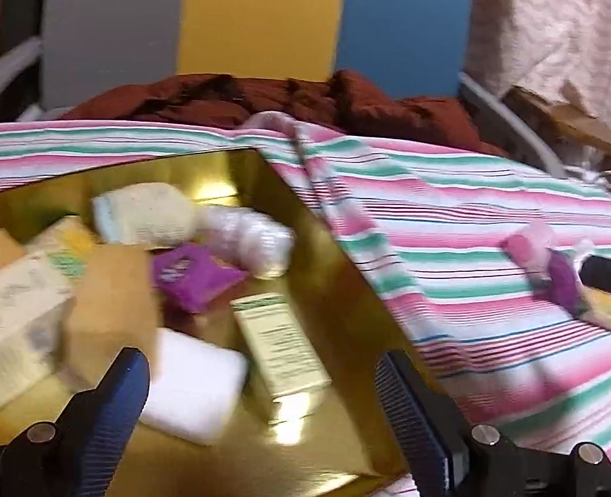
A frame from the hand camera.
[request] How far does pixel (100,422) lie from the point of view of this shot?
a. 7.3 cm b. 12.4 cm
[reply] a. 7.3 cm
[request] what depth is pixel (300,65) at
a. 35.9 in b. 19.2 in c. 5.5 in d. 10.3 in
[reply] a. 35.9 in
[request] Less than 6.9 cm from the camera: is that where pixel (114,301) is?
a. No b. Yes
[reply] a. No
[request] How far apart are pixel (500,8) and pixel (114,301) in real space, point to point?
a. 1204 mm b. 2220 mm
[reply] a. 1204 mm
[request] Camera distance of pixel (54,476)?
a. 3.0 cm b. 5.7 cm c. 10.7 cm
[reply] b. 5.7 cm
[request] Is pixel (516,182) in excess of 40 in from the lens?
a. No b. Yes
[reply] a. No
